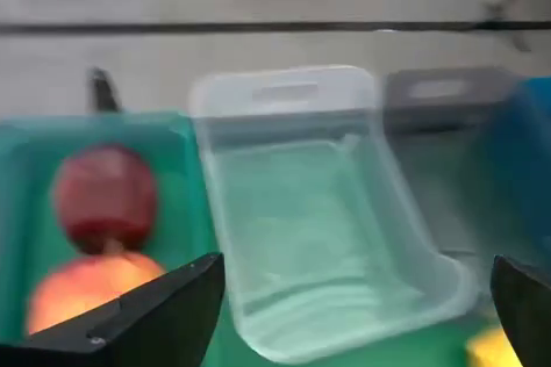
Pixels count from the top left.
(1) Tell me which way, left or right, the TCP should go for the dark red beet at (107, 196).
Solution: left
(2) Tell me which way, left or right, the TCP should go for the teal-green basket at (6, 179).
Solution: left
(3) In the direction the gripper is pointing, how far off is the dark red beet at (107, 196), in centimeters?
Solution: approx. 12.3 centimeters
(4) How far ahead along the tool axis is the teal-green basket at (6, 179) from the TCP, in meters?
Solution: approx. 0.150 meters
